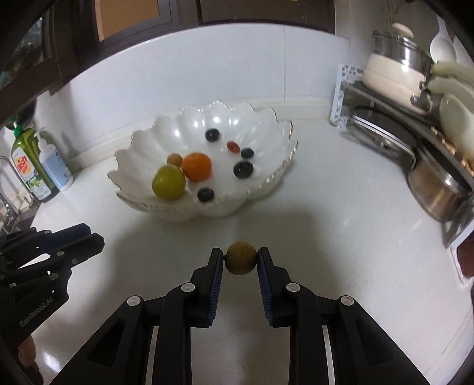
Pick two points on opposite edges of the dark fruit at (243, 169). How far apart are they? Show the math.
True size ≈ 2.8 cm
Edges: (233, 169), (253, 169)
Size in the image = 253 − 233 = 20 px
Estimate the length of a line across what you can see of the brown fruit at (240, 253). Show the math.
True size ≈ 2.2 cm
Edges: (240, 241), (240, 274)
Size in the image = 274 − 241 = 33 px
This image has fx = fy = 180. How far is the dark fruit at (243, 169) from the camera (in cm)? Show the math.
Distance from the camera = focal length × true size / size in the image = 180 × 2.8 / 20 = 25.2 cm
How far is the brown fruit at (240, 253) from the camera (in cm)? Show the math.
Distance from the camera = focal length × true size / size in the image = 180 × 2.2 / 33 = 12.0 cm
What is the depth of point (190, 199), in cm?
24.3
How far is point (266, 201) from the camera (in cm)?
24.6
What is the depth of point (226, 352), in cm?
12.9
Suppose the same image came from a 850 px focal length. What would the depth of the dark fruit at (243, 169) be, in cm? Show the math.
Distance from the camera = focal length × true size / size in the image = 850 × 2.8 / 20 = 119.0 cm
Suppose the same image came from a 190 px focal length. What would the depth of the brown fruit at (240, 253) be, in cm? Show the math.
Distance from the camera = focal length × true size / size in the image = 190 × 2.2 / 33 = 12.7 cm
